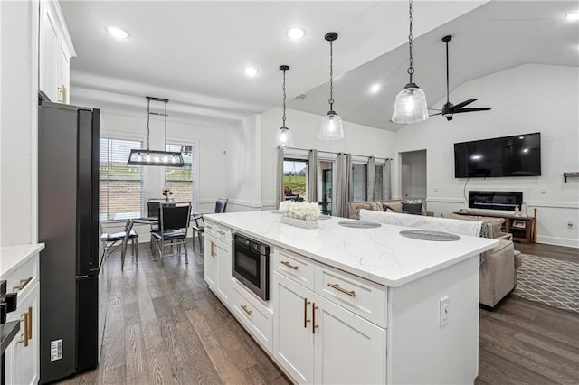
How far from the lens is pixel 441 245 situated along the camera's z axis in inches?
64.3

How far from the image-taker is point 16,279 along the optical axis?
129 centimetres

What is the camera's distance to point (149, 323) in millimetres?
2449

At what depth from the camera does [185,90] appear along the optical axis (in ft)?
13.9

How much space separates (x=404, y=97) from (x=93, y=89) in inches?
180

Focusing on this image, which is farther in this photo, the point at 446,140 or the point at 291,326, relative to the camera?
the point at 446,140

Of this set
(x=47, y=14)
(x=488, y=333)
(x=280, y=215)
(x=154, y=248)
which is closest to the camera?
(x=47, y=14)

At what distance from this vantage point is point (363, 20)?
7.95 feet

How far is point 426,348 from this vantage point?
1274mm

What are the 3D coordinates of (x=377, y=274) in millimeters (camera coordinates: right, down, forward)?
(372, 345, 1113)

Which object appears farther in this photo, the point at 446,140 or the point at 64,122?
the point at 446,140

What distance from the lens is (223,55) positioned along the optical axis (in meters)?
3.11

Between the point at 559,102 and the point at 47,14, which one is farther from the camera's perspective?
the point at 559,102

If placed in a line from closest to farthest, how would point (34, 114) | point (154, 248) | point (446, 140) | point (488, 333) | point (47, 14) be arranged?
point (34, 114) → point (47, 14) → point (488, 333) → point (154, 248) → point (446, 140)

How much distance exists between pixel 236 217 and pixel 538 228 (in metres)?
6.59

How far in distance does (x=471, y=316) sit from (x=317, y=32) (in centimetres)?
266

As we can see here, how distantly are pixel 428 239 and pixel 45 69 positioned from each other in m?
2.91

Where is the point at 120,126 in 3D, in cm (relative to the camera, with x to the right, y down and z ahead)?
(-354, -139, 554)

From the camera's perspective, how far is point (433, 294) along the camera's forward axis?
1.30 m

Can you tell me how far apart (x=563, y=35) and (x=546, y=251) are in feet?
12.4

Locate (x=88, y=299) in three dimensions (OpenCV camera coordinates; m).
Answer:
(-1.36, 0.73, 1.79)

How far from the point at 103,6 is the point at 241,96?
2399 millimetres

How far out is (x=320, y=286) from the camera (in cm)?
143
